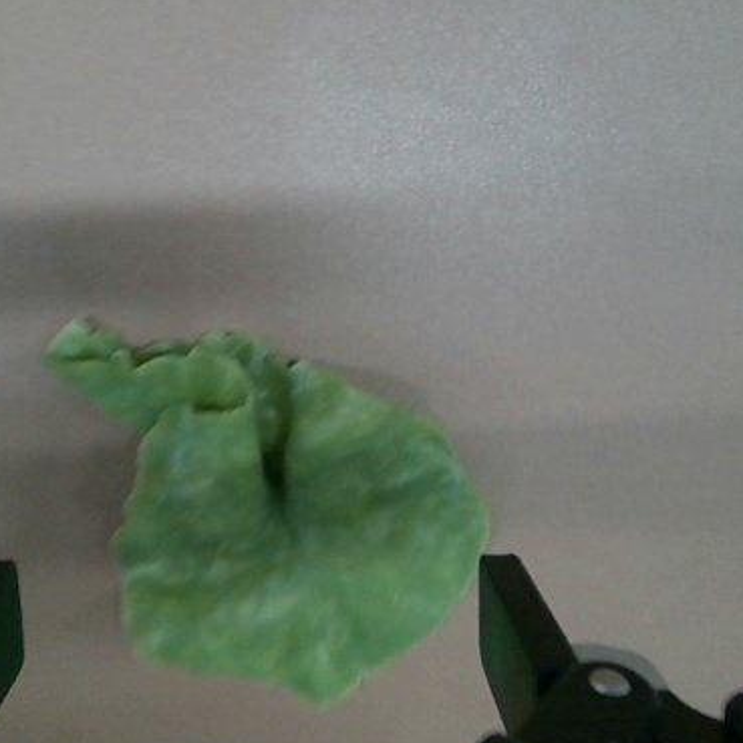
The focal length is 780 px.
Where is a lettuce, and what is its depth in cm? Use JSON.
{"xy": [301, 534], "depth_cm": 23.6}
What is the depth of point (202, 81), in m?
0.223
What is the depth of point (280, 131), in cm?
22.5
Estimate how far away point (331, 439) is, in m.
0.233
